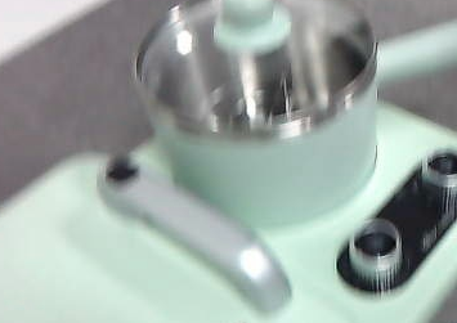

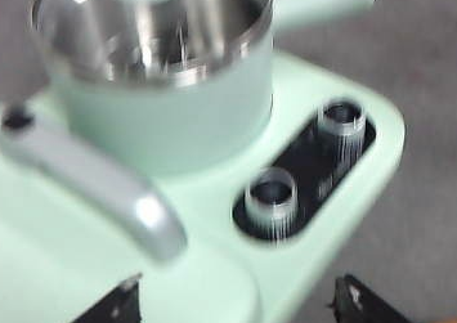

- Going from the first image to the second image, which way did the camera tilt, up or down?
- down
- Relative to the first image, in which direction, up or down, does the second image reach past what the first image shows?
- down
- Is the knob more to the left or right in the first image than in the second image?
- right
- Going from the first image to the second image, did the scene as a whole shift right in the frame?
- no
